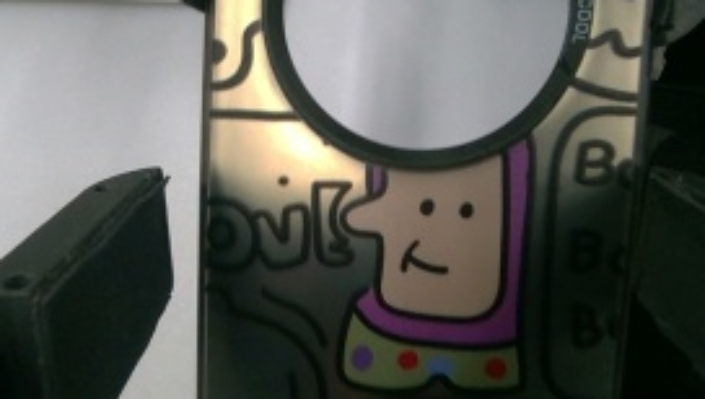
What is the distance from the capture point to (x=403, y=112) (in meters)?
0.092

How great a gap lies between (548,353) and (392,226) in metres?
0.033

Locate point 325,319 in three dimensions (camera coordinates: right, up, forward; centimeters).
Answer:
(-0.5, -2.0, 9.4)

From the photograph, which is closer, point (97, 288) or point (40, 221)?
point (97, 288)

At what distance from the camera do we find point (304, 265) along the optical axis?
94mm

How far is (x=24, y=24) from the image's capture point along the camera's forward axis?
0.253 meters

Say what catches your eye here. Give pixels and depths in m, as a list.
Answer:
- case (428, 174): 0.092 m

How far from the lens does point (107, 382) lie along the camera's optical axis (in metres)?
0.072

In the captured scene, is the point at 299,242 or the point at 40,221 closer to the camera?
the point at 299,242

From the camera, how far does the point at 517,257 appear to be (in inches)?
3.65

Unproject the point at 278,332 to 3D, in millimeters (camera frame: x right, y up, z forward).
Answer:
(-12, -22, 95)

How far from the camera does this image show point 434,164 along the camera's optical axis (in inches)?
3.57

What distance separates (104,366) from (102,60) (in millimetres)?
208

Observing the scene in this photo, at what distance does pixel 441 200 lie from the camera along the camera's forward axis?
0.092 meters

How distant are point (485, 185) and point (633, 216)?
0.024 metres

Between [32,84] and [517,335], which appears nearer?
[517,335]

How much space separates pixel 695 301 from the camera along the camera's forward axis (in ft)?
0.254

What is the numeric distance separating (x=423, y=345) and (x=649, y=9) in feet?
0.214
